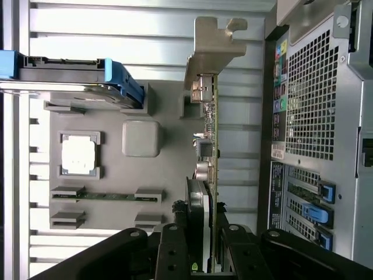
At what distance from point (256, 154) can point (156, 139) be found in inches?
7.62

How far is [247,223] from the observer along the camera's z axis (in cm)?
33.0

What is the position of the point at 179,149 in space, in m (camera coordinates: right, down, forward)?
(-0.009, 0.009, 0.319)

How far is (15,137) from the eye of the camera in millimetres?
322

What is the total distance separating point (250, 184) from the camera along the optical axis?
32.8 centimetres

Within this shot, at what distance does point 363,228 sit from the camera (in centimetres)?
15.9

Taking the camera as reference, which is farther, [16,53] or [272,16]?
[272,16]

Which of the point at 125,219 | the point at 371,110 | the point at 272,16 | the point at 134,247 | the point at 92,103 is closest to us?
the point at 134,247

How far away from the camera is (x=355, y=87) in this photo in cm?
16.1

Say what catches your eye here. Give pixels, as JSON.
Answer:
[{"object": "gpu", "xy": [208, 134]}]

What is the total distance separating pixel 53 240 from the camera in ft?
1.084

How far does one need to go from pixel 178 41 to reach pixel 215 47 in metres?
0.238

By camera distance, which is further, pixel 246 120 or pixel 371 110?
pixel 246 120

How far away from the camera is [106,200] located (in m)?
0.291

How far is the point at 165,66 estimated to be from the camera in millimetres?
320

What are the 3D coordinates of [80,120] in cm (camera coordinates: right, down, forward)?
(-14.5, -3.1, 31.5)

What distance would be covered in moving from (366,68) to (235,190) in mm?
213

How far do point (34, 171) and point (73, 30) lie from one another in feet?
0.681
